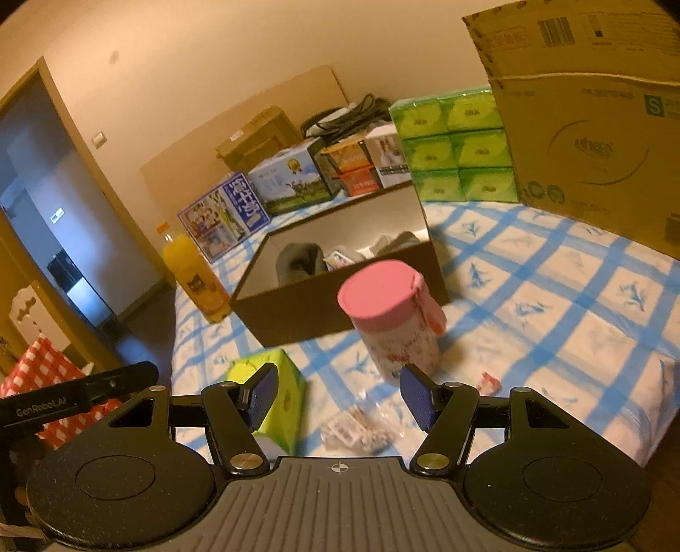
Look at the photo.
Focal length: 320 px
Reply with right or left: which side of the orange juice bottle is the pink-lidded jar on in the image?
right
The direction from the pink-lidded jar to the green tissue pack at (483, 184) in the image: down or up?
up
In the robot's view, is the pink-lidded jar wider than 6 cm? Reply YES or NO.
YES
